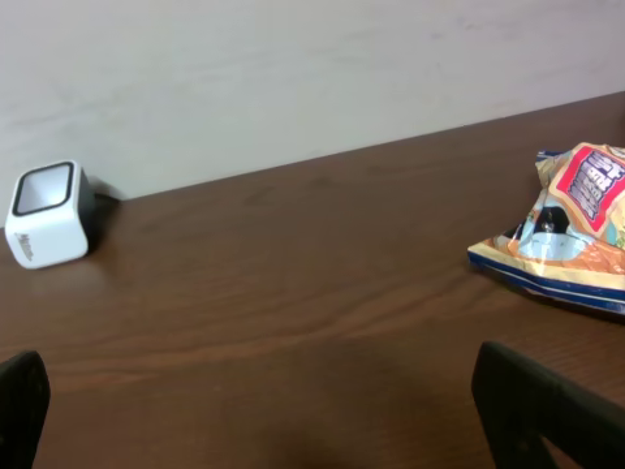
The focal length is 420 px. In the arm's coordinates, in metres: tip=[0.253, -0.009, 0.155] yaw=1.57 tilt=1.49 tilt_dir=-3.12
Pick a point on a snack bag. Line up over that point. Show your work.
Snack bag: pixel (586, 252)
Where the gripper would land: below the picture
Error right in the picture ≈ 0.196 m
Error up in the picture ≈ 0.166 m
Picture right, in the arm's axes = (cos(yaw), sin(yaw)) = (cos(1.57), sin(1.57)) = (0.001, 1.000)
Picture up, in the arm's axes = (-sin(yaw), cos(yaw)) = (-1.000, 0.001)
Move = error right · picture right + error up · picture up = 0.196 · (0.001, 1.000) + 0.166 · (-1.000, 0.001) = (-0.166, 0.196) m
New position = tip + move = (0.253, -0.009) + (-0.166, 0.196) = (0.087, 0.187) m
Length of the move = √((-0.166)² + 0.196²) = 0.257 m
Lined up already (within 0.02 m)? 0.257 ≥ 0.02, so no
